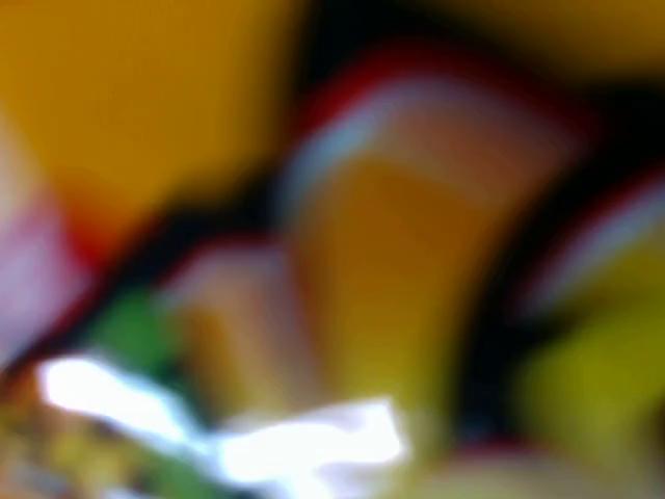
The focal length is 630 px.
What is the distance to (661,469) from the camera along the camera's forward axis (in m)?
0.094
